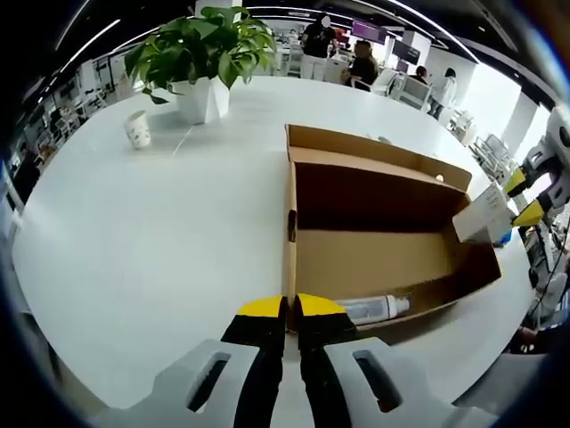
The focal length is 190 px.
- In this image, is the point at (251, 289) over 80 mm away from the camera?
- Yes
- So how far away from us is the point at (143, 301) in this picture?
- 157 mm
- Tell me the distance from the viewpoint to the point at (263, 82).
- 673 mm
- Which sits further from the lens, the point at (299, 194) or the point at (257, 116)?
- The point at (257, 116)
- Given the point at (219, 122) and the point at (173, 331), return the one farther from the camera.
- The point at (219, 122)
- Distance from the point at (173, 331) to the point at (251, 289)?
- 108 mm
